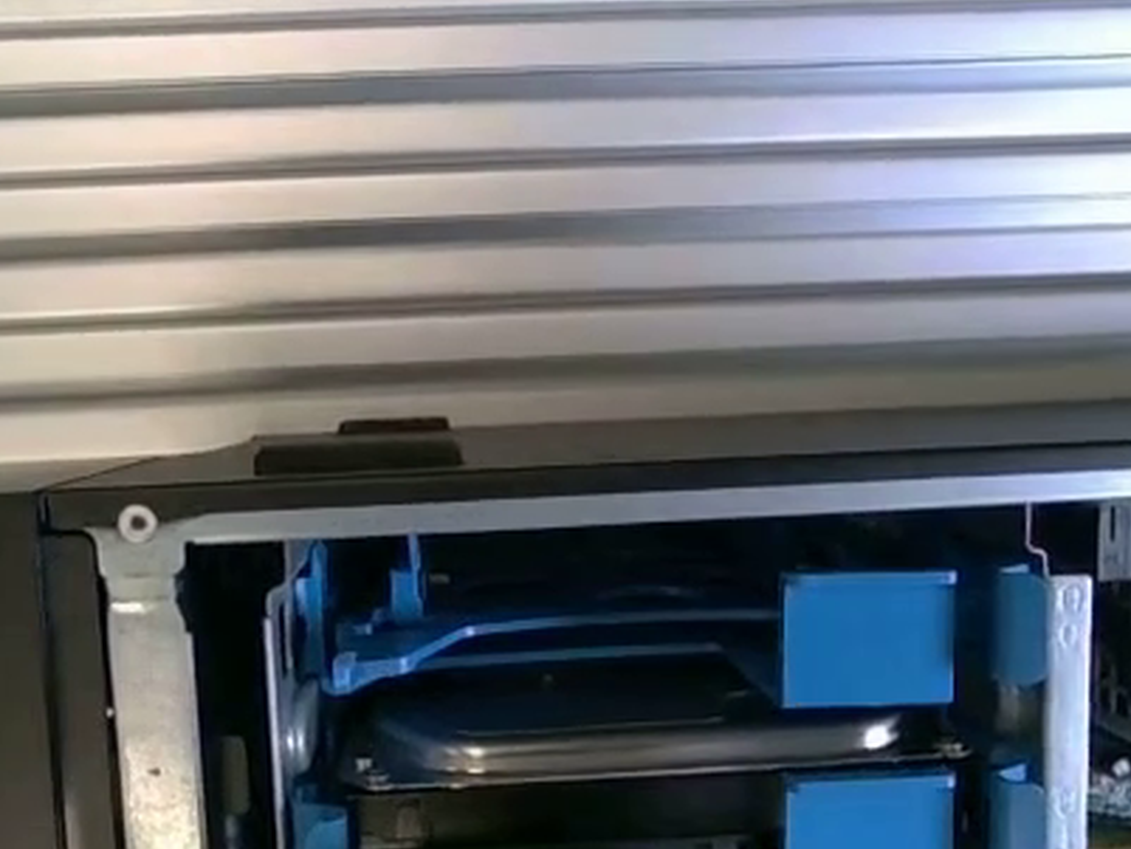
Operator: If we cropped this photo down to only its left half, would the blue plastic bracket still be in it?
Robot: no
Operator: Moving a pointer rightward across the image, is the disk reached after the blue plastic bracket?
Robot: no
